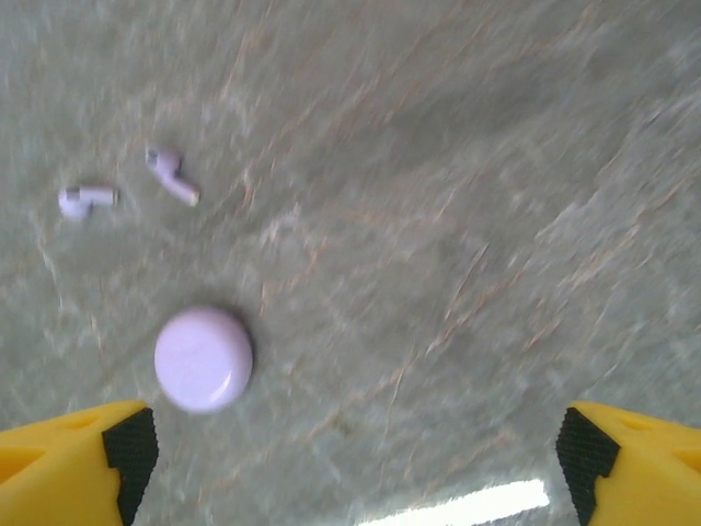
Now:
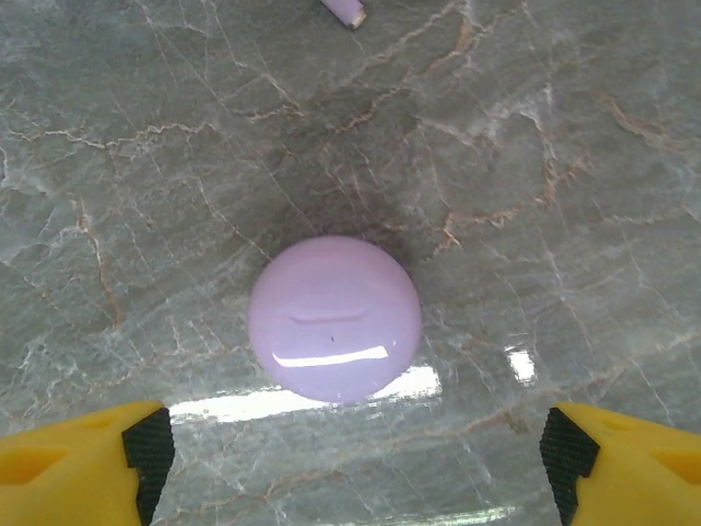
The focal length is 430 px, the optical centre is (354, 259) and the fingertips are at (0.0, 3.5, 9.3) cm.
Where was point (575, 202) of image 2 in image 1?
[330, 264]
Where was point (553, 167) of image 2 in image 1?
[311, 247]
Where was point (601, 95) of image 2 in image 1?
[325, 203]
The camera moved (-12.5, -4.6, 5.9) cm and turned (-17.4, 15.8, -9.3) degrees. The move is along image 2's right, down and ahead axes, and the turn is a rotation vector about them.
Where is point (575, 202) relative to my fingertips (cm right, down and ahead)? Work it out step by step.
In image 1: (330, 264)
Lens distortion: small
Without the rotation = (330, 264) rotated by (17.4, -15.8, 9.3) degrees = (212, 111)
Shift in x = 212 − 575 = -363 px
Pixels from centre = 212 − 354 = -142 px
Depth = (focal length × move right − pixels from centre × move ahead) ÷ shift = (430 × (-12.5) − (-142) × 5.9) ÷ (-363) = (-5375 − (-837.8)) ÷ (-363) = -4537.2 ÷ (-363) = 12.5 cm
Right of the camera = (x − centre x) × depth ÷ focal length = (575 − 354) × 12.5 ÷ 430 = 6.4 cm
Down from the camera = (y − centre y) × depth ÷ focal length = (202 − 259) × 12.5 ÷ 430 = -1.7 cm
Offset = (right, down, depth) − fingertips = (6.4, -1.7, 12.5) − (0.0, 3.5, 9.3) = (6.4, -5.2, 3.2) cm
Would the fingertips close on that exact spot? no
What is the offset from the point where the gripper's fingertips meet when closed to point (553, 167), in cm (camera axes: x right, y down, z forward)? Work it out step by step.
In image 1: (311, 247)
Lens distortion: small
Without the rotation = (311, 247) rotated by (17.4, -15.8, 9.3) degrees = (192, 86)
Shift in x = 192 − 553 = -361 px
Pixels from centre = 192 − 354 = -162 px
Depth = (focal length × move right − pixels from centre × move ahead) ÷ shift = (430 × (-12.5) − (-162) × 5.9) ÷ (-361) = (-5375 − (-955.8)) ÷ (-361) = -4419.2 ÷ (-361) = 12.2 cm
Right of the camera = (x − centre x) × depth ÷ focal length = (553 − 354) × 12.2 ÷ 430 = 5.6 cm
Down from the camera = (y − centre y) × depth ÷ focal length = (167 − 259) × 12.2 ÷ 430 = -2.6 cm
Offset = (right, down, depth) − fingertips = (5.6, -2.6, 12.2) − (0.0, 3.5, 9.3) = (5.6, -6.1, 2.9) cm
Would the fingertips close on that exact spot? no
